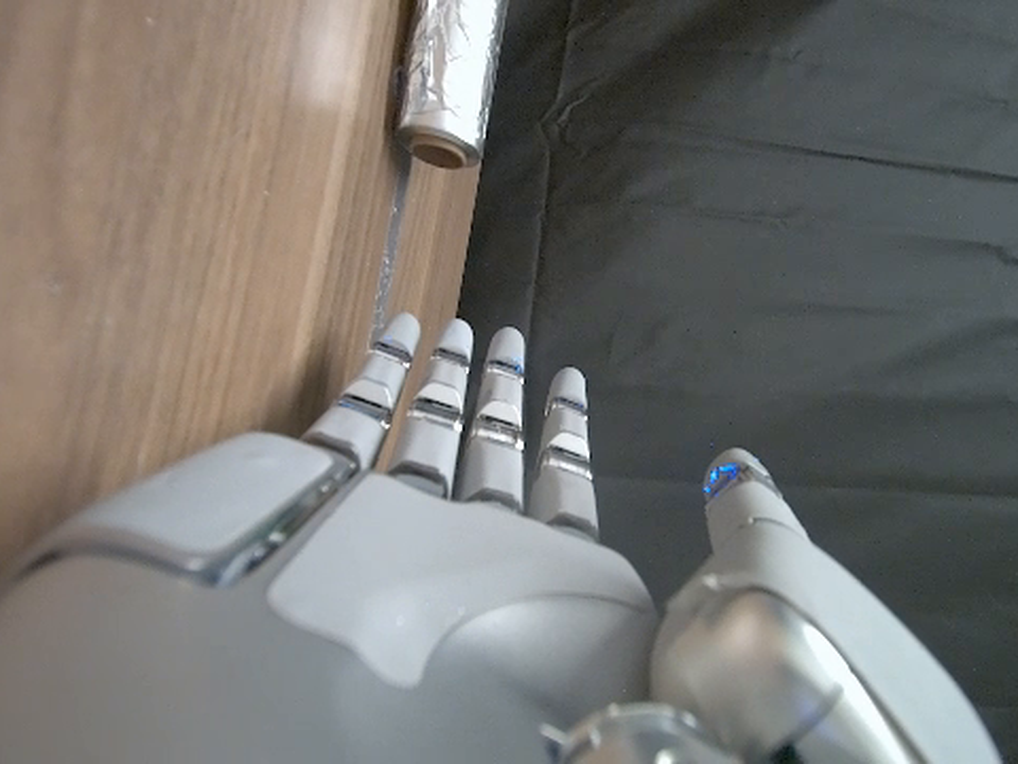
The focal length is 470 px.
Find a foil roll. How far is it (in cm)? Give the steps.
Location: (440, 139)
Endpoints: (405, 73), (493, 87)
Size in the image = sqrt((493 - 405)^2 + (87 - 73)^2) = 89 px
Real size ≈ 4.3 cm
Depth = focal length * real size / size in the image = 470 * 4.3 / 89 = 22.7 cm
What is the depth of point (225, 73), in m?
0.115
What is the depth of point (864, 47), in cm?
57.9
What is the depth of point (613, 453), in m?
0.521
